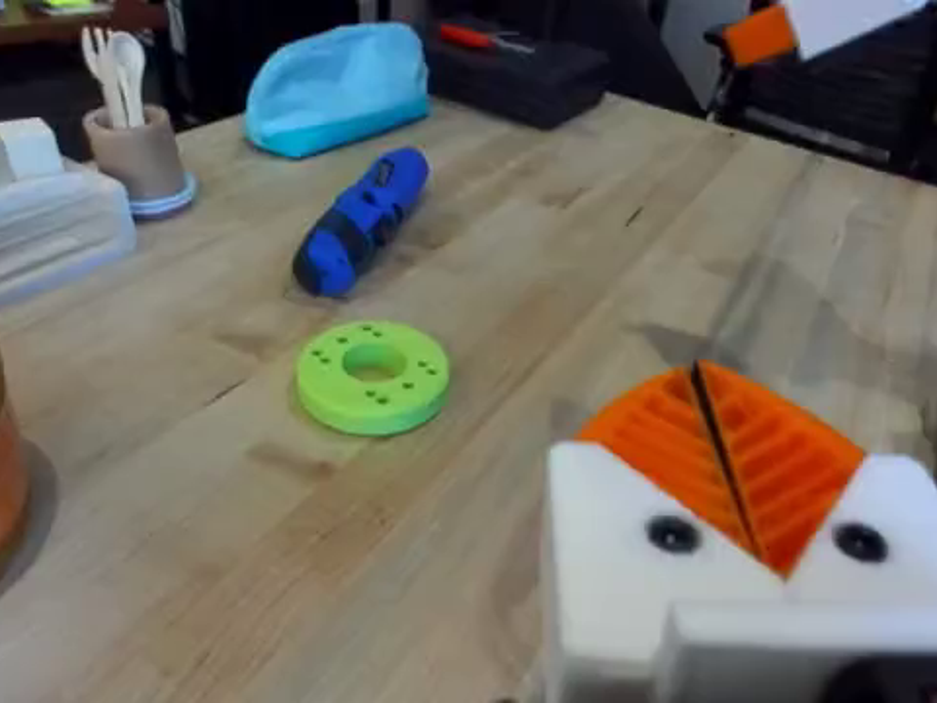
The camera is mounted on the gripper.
Prompt: How wide is the blue screwdriver near (x=364, y=215) where the fingers would close on it? Reply in plain English.
Response: Width-wise, the blue screwdriver near (x=364, y=215) comes in at 5.1 cm.

Prompt: Can you tell how far the light blue pouch near (x=342, y=88) is from the camera? Reply in plain English.
Response: The estimated depth of the light blue pouch near (x=342, y=88) from the camera is 69.5 cm.

